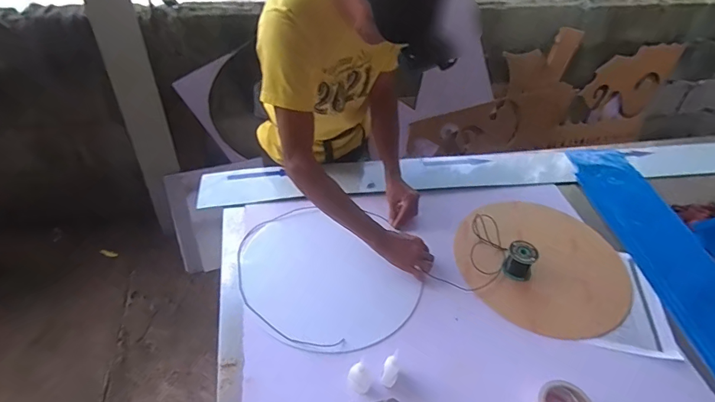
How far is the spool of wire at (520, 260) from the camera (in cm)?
100.1
